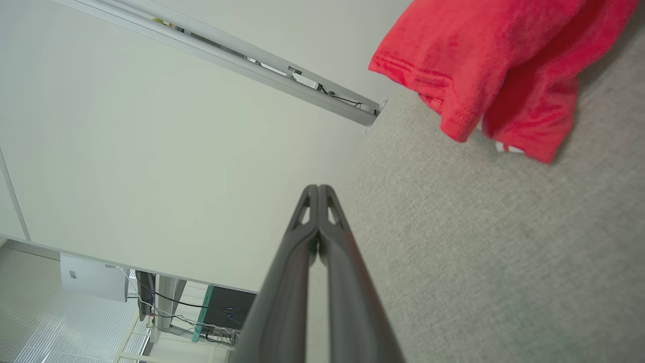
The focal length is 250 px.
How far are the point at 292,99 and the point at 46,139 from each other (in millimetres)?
753

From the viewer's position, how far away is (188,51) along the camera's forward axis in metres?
0.583

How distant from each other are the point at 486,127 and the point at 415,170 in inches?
3.30

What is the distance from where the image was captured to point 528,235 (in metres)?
0.125

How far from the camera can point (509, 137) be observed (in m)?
0.133

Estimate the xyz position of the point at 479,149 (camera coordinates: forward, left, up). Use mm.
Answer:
(169, -109, 19)

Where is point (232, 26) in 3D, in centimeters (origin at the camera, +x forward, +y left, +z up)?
(55.4, 20.3, 34.0)

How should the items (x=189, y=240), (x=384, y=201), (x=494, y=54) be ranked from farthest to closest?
(x=189, y=240) → (x=384, y=201) → (x=494, y=54)

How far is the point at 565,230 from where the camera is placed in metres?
0.111

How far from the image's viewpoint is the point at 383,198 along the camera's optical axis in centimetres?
26.4

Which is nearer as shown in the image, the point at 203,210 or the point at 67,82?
the point at 67,82

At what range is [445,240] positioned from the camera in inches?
6.77

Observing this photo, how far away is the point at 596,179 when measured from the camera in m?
0.106

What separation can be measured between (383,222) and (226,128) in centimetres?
58.6

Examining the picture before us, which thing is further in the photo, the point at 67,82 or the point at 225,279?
the point at 225,279

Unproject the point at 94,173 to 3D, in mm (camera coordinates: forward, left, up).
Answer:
(771, 730, 13)

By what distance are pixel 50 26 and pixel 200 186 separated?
0.529 meters

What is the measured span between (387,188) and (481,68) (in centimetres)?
15.8

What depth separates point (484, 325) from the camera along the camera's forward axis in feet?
0.433

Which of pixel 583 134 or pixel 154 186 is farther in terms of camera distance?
pixel 154 186

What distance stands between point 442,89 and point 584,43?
71 mm

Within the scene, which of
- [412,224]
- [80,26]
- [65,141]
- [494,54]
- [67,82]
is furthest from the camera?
[65,141]

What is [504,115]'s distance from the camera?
5.39 inches
